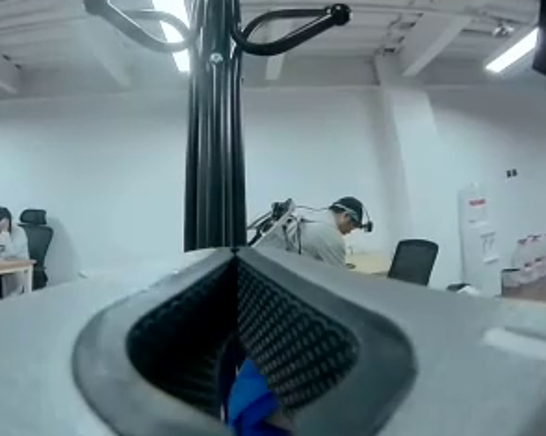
From the camera's viewpoint, the farther of the spot at pixel (x=104, y=30) and the spot at pixel (x=60, y=143) is the spot at pixel (x=60, y=143).
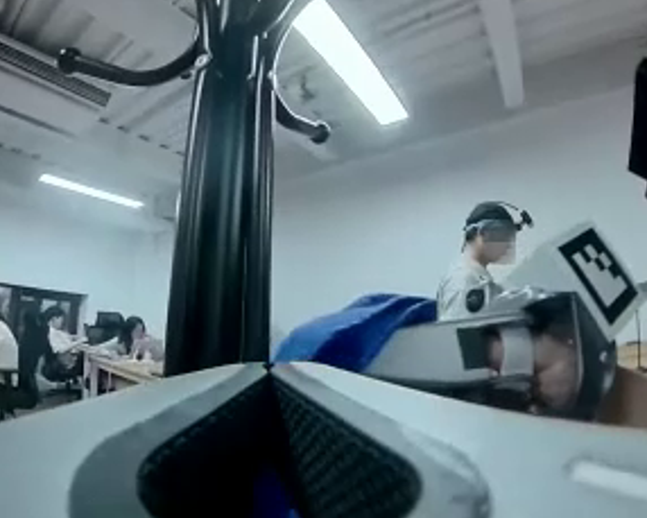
From the camera's viewpoint, the farther of the spot at pixel (x=553, y=14) and the spot at pixel (x=68, y=281) is the spot at pixel (x=68, y=281).
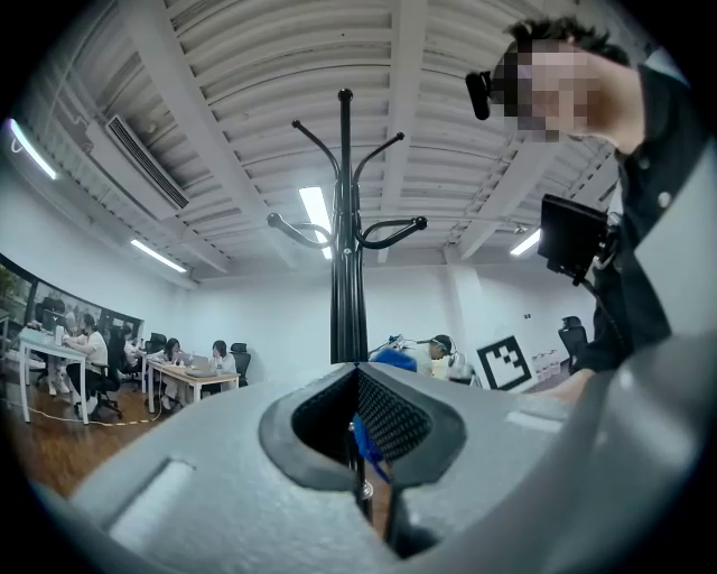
From the camera's viewpoint, the farther of the spot at pixel (x=229, y=349) and the spot at pixel (x=372, y=131) is the spot at pixel (x=229, y=349).
